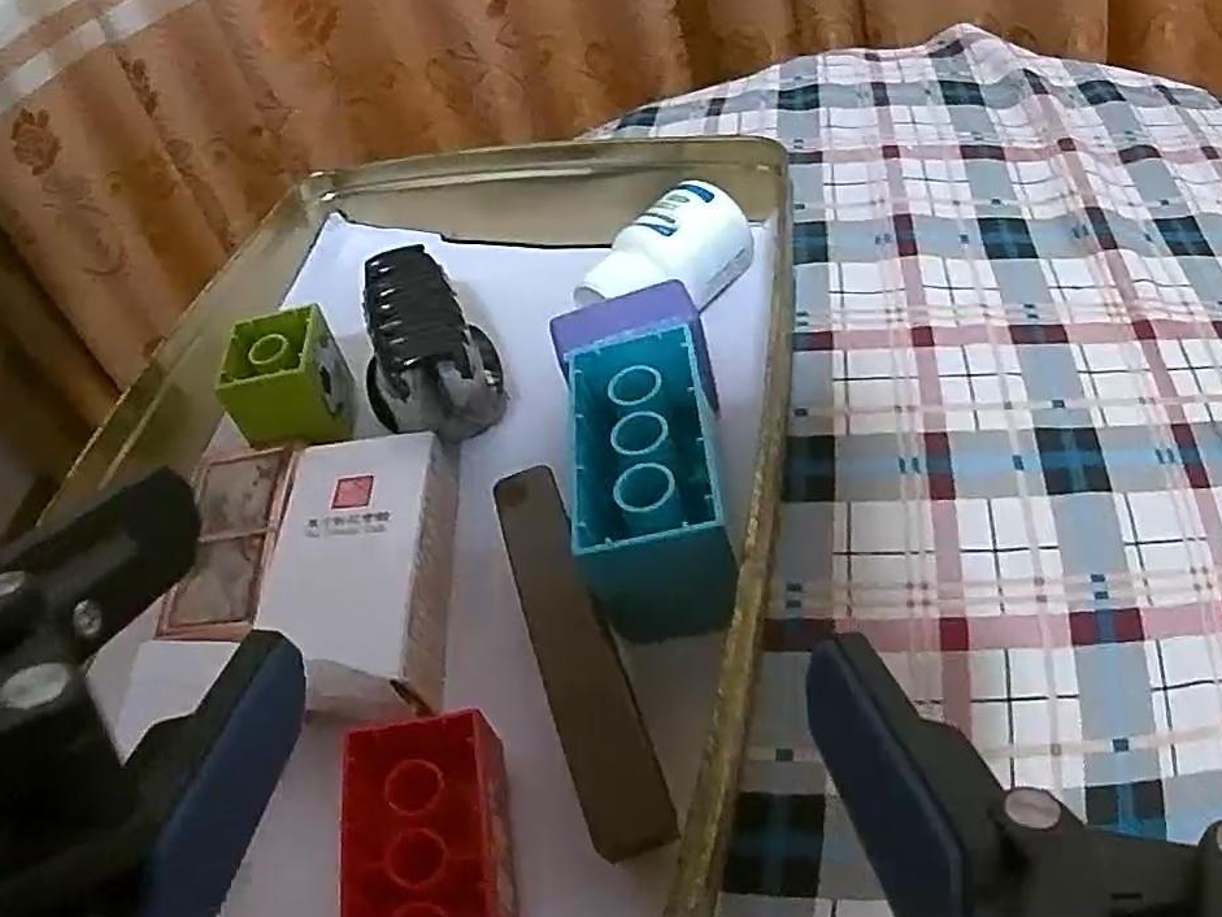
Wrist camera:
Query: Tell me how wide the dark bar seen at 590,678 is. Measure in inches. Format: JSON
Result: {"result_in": 0.7}
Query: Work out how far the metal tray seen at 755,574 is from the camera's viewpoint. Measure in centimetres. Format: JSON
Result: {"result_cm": 14.6}
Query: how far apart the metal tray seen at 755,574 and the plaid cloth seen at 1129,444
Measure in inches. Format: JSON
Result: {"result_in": 5.5}
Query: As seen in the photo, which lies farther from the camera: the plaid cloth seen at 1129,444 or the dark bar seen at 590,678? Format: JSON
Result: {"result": "plaid cloth"}
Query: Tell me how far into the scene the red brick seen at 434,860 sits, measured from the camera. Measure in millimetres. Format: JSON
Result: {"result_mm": 140}
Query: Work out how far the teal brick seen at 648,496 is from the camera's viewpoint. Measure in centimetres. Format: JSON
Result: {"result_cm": 17.2}
